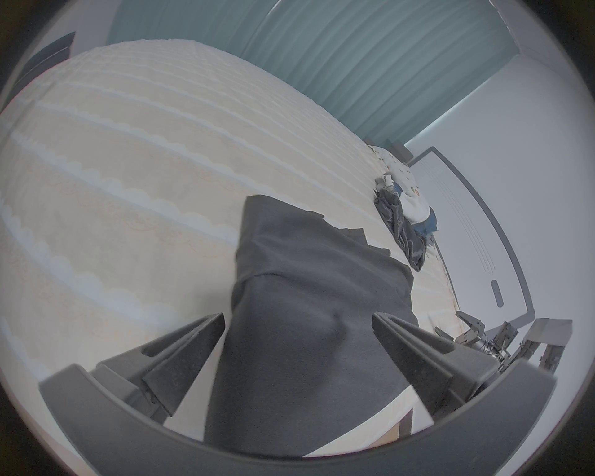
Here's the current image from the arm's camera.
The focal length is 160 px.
| pixel (212, 125) depth | 185 mm. |
| pixel (220, 142) depth estimate | 180 mm. |
| pixel (411, 172)/pixel (221, 137) closer to camera | Pixel (221, 137). |
| camera range to pixel (240, 144) | 201 mm. |
